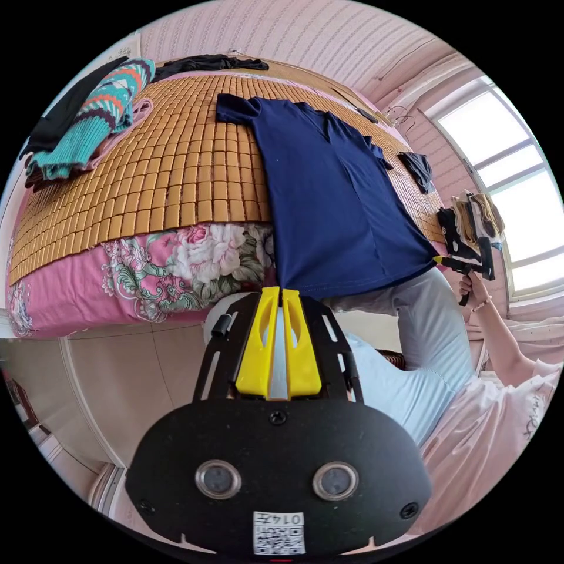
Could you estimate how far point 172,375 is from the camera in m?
Roughly 0.681m from the viewpoint.
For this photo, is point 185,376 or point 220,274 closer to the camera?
That's point 220,274.
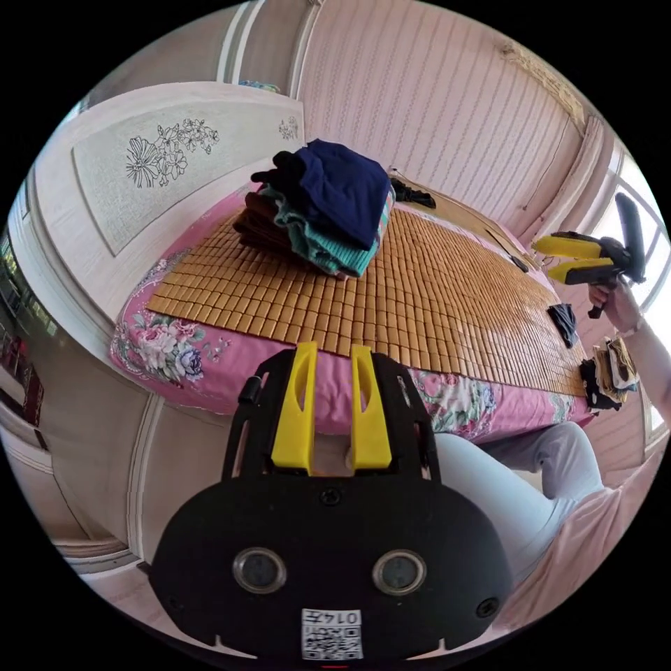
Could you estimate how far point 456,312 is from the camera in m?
Roughly 0.510m from the viewpoint.
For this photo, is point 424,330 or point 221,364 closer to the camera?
That's point 221,364.
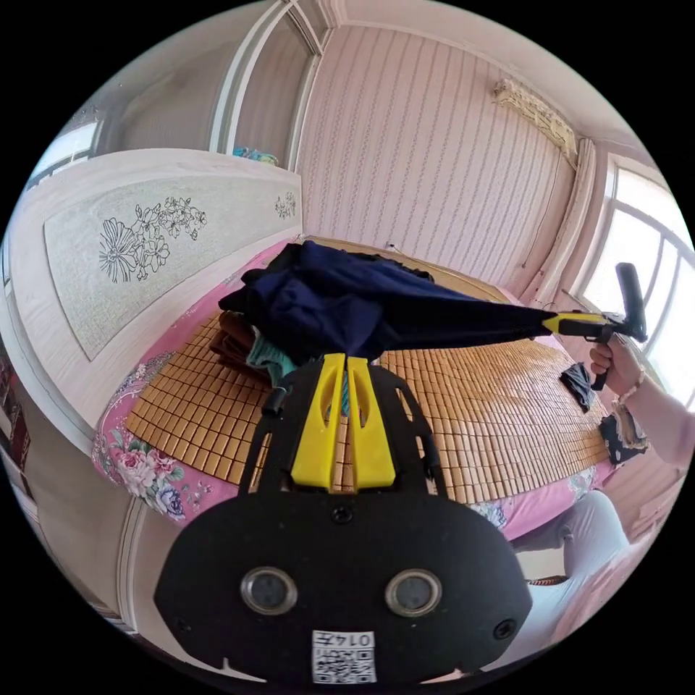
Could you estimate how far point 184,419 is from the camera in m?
Roughly 0.331m from the viewpoint.
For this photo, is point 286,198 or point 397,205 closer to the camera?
That's point 286,198.
